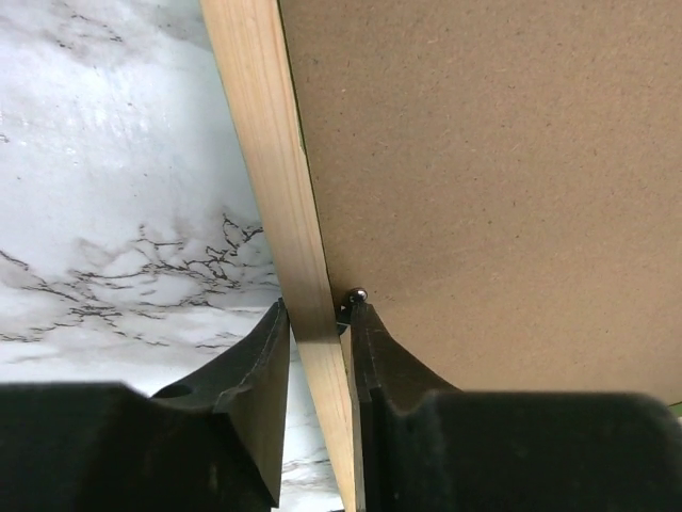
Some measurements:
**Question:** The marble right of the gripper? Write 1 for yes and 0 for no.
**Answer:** 0

